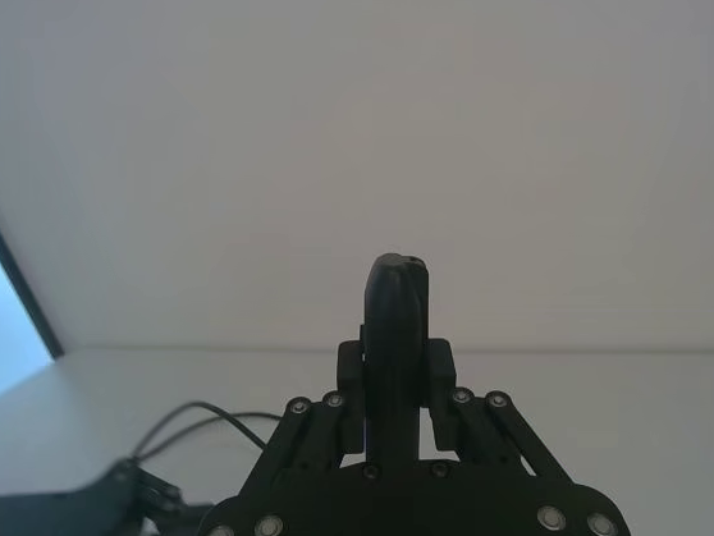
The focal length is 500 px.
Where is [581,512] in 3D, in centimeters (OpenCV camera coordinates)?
(4.6, 5.0, 10.0)

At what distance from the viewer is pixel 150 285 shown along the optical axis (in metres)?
0.79

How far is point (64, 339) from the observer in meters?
0.96

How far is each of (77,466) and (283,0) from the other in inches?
22.38

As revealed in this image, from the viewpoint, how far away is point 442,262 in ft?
1.88

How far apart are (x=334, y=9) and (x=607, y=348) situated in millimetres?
461

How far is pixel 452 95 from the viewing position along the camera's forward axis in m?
0.48

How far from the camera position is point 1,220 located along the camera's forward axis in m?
0.86

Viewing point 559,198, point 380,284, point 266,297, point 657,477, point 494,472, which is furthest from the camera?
point 266,297

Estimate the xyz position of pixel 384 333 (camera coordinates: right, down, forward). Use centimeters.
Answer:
(0.8, 2.0, 15.4)

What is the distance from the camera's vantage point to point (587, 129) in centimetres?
44.9

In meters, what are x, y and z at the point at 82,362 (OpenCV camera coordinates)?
(-0.445, 0.154, 0.828)

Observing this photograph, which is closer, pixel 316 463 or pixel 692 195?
pixel 316 463

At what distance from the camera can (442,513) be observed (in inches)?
4.00

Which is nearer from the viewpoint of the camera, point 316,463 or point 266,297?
point 316,463

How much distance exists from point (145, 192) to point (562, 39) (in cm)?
55.4

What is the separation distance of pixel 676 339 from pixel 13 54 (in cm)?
89.3

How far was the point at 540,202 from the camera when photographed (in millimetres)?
498

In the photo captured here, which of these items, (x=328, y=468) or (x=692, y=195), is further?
(x=692, y=195)

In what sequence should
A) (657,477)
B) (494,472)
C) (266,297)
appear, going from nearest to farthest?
(494,472) < (657,477) < (266,297)

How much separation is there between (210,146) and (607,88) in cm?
44.5

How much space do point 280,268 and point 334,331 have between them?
0.11 meters

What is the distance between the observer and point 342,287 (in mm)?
641
